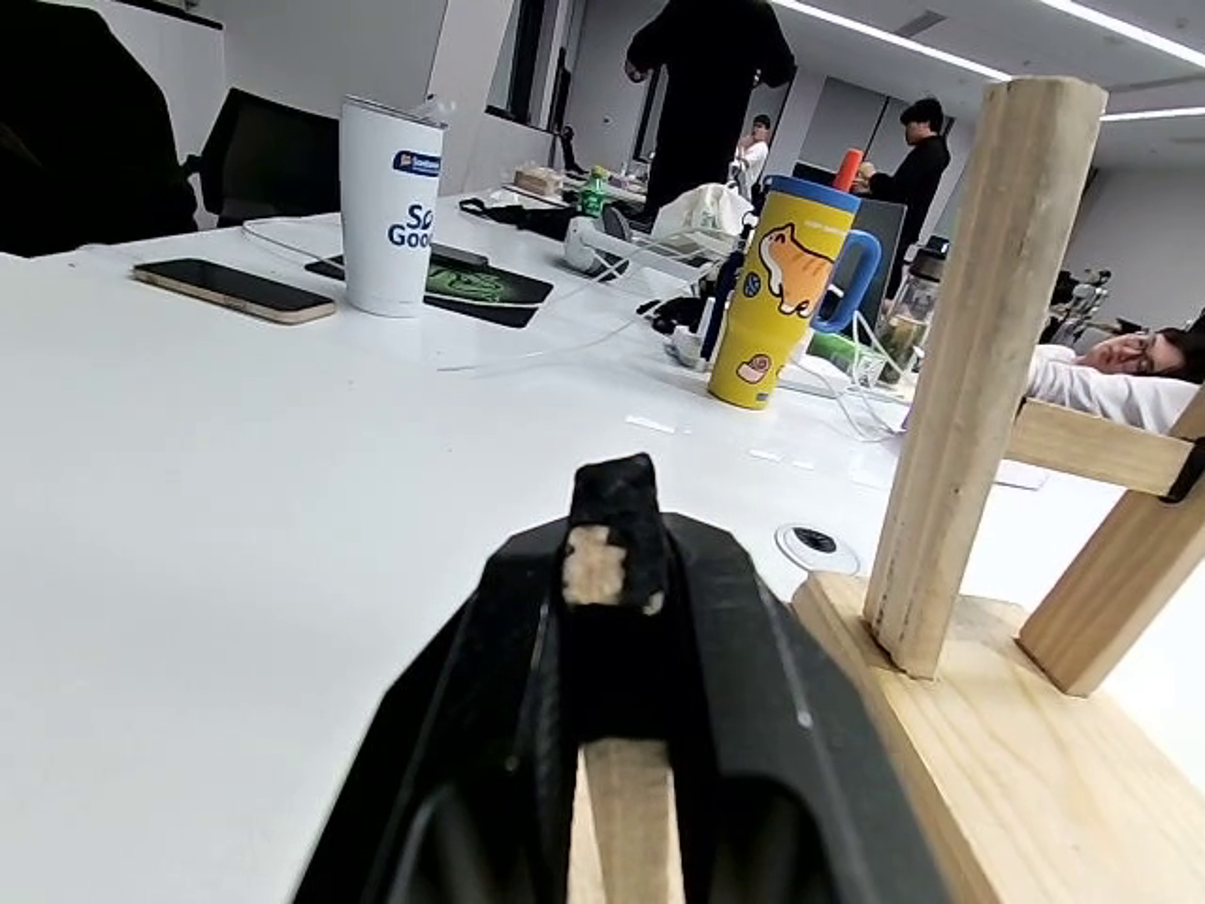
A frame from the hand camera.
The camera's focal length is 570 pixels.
Q: If both were identical tools, which would look smaller to this wrist camera, the wooden strip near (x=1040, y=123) or the yellow cup?
A: the yellow cup
Q: A robot ignoring depth compares the image sizes of the yellow cup and the wooden strip. Would it overestimate or underestimate the true size of the wooden strip relative to the yellow cup?
A: overestimate
